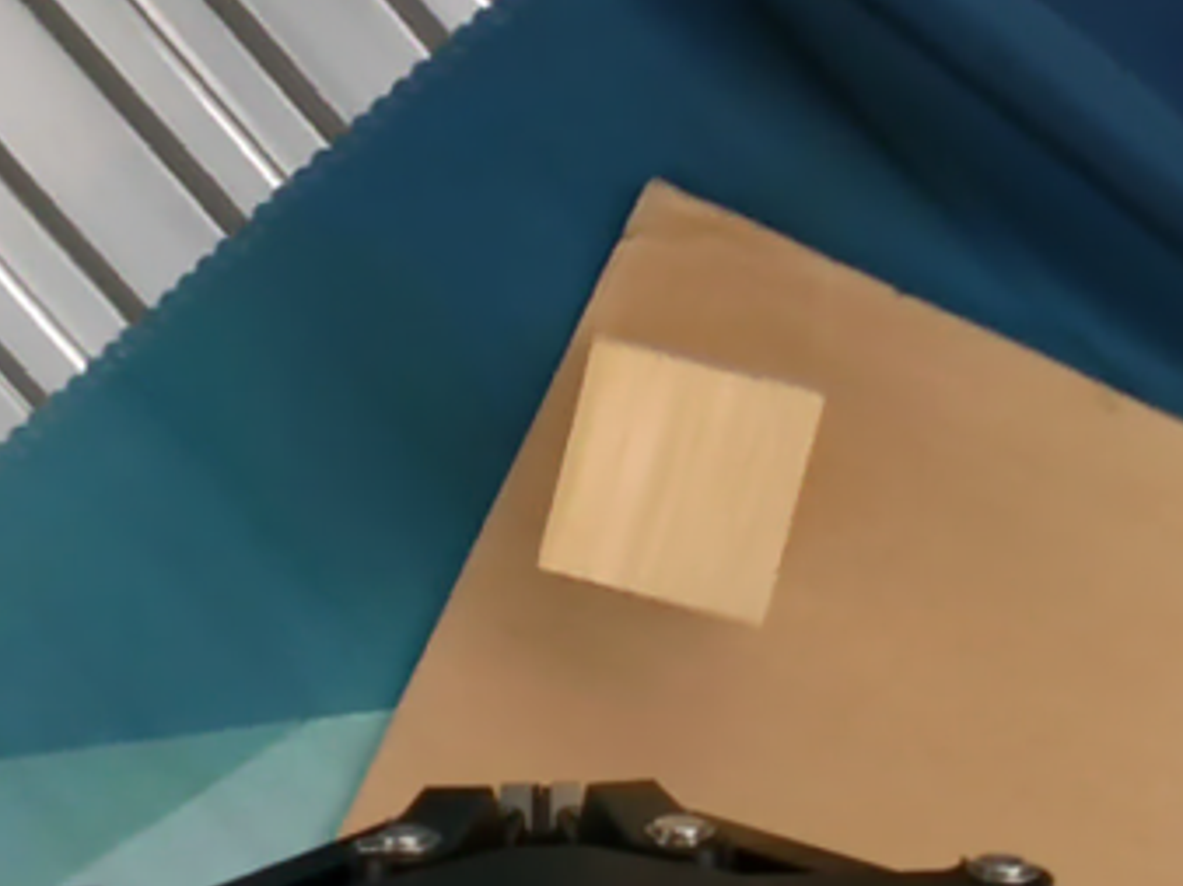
is the block over 10 cm wide
Write 1 for yes and 0 for no.

0

